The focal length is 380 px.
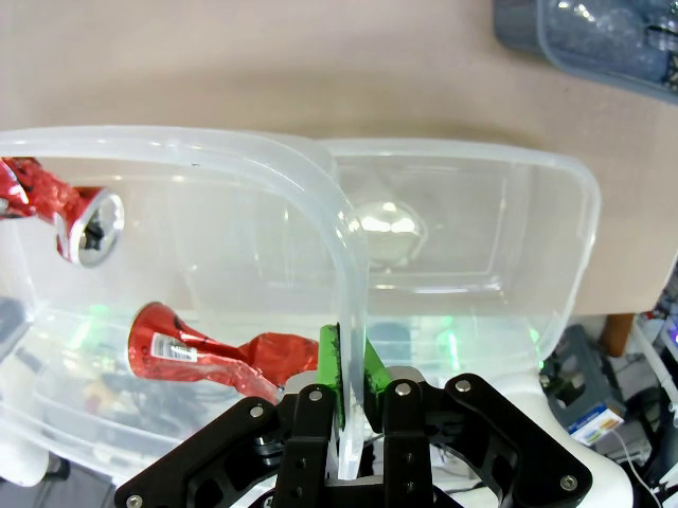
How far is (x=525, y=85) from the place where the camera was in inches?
11.36

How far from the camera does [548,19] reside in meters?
0.248

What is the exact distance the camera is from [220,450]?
8.7 centimetres

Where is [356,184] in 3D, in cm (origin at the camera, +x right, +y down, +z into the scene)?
(1.6, -7.2, 35.4)

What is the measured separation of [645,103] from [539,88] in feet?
0.427

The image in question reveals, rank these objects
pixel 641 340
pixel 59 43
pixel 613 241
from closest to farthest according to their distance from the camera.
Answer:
pixel 59 43
pixel 613 241
pixel 641 340

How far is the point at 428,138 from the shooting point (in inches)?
12.78

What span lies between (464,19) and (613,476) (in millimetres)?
485

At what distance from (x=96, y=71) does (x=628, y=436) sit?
10.538ft

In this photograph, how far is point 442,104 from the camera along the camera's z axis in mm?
307

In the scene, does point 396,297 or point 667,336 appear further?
point 667,336

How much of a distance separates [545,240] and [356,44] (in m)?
0.270

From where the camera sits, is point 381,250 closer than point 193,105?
No

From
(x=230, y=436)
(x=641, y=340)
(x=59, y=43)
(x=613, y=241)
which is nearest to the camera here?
(x=230, y=436)

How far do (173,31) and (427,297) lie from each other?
1.233 feet

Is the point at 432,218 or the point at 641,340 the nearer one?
the point at 432,218

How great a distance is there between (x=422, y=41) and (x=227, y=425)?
31.0 centimetres

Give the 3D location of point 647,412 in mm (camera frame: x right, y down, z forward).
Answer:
(2077, 1017, 1845)

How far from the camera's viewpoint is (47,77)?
0.987ft

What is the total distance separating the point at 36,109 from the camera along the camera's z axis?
1.049ft

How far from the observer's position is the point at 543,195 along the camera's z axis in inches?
13.45

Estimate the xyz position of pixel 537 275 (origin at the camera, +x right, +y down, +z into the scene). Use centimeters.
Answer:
(22.0, 1.6, 39.0)

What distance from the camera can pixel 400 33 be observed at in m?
0.278
